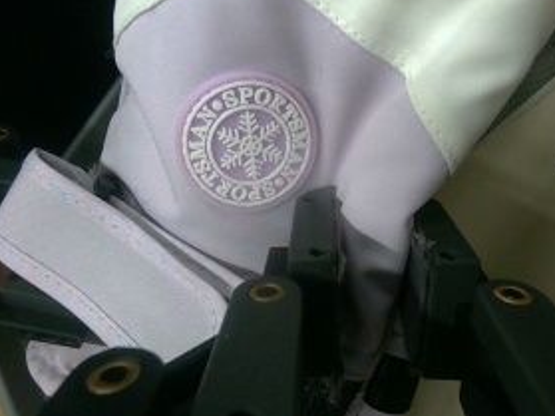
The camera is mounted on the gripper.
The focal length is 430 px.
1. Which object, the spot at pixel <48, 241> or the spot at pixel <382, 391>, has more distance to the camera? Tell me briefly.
The spot at pixel <48, 241>.
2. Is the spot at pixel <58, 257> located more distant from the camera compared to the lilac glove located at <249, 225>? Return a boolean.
true
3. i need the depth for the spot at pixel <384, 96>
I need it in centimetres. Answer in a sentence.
It's 7.9 cm away.
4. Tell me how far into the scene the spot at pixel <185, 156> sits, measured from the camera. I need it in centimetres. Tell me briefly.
Looks like 8.9 cm.
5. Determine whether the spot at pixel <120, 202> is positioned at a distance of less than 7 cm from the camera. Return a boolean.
false
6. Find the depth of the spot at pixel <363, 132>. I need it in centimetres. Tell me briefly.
Close to 8.2 cm.
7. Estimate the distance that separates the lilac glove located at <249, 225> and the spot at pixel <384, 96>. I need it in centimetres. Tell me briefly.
About 3.8 cm apart.
